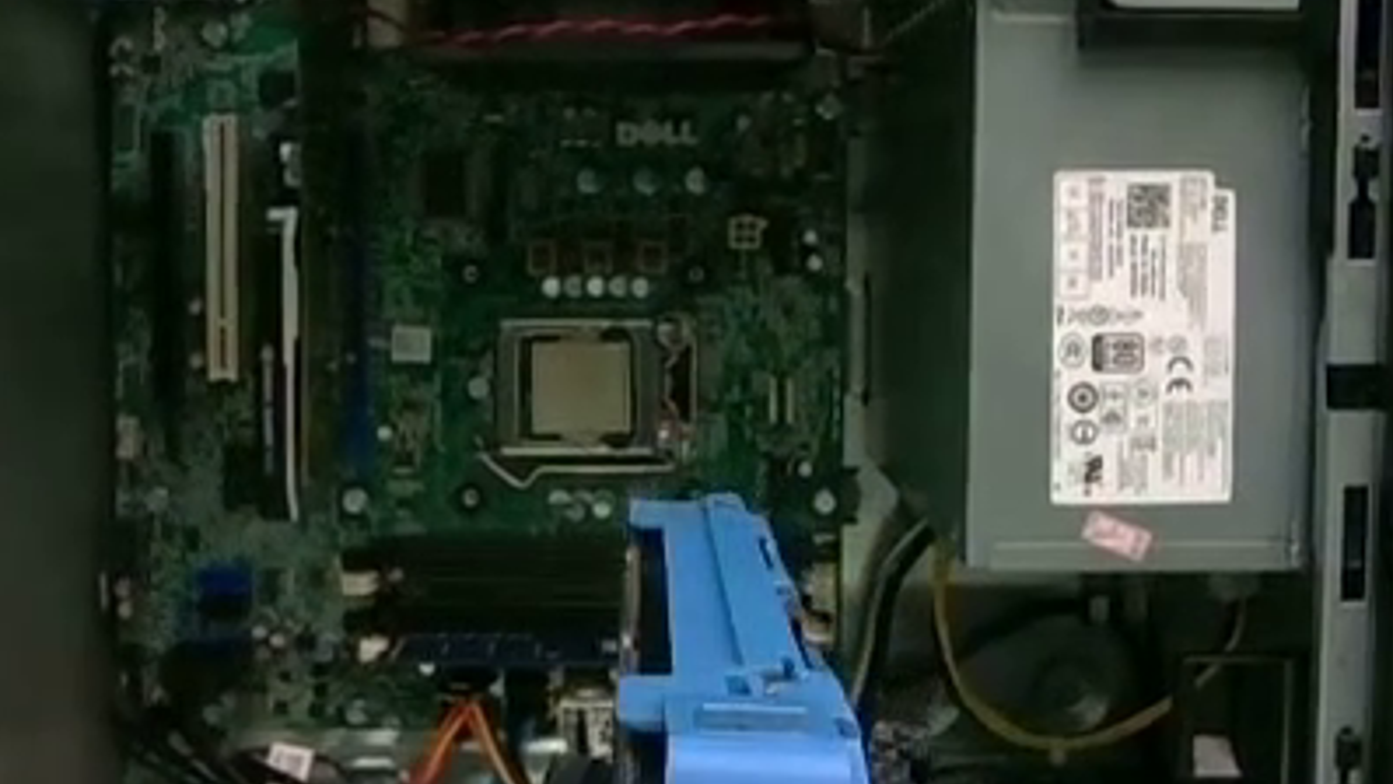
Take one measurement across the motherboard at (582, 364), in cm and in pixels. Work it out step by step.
True span ≈ 24.2 cm
Edge pixels: (117, 364), (845, 364)
Span in the image = 845 - 117 = 728 px
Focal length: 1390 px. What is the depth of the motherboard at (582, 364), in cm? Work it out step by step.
Distance from the camera = focal length * true span / span in the image = 1390 * 24.2 / 728 = 46.2 cm
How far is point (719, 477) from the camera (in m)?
0.46
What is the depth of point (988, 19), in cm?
31.7
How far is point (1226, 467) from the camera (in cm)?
32.1
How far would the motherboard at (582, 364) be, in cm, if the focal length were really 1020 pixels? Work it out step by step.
Distance from the camera = focal length * true span / span in the image = 1020 * 24.2 / 728 = 33.9 cm
